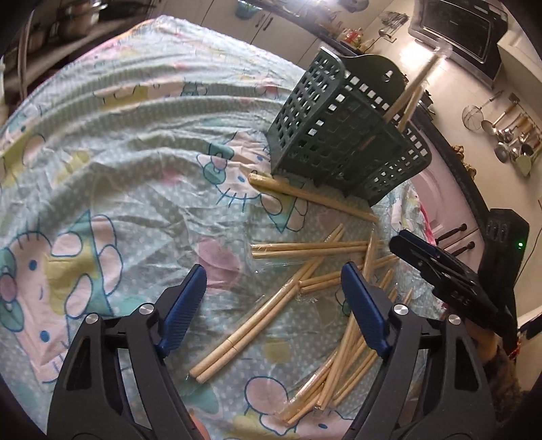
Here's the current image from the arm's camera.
(1) From the camera, how far is the patterned tablecloth at <128, 162>? Reply in plain English.
Solution: Its depth is about 12.2 centimetres.
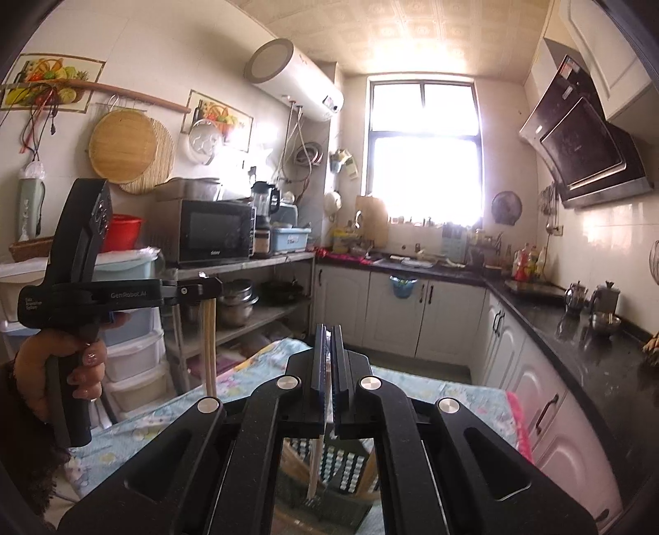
(2) From the camera, how far is the green basket at <342, 465>? Reply in plain English.
Solution: Its depth is about 27.3 centimetres.
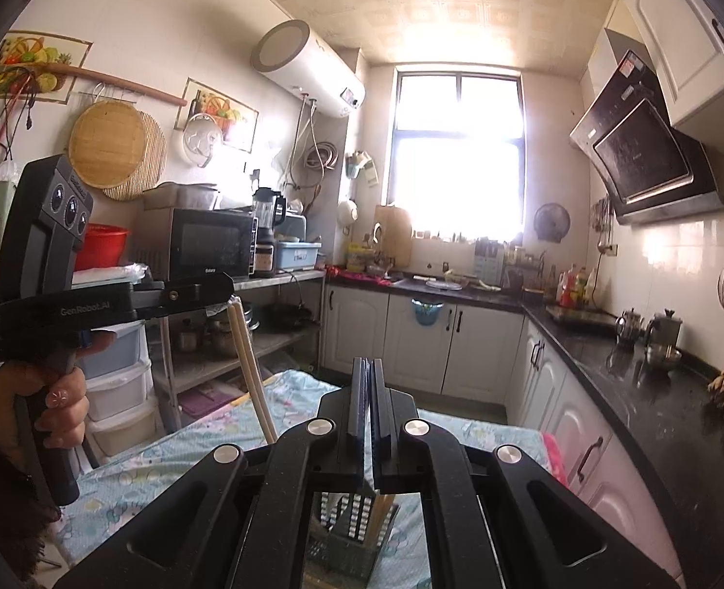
(3) From the camera, how far is the dark slotted utensil basket at <350, 534>? Reply in plain English.
Solution: Its depth is about 32.5 centimetres.
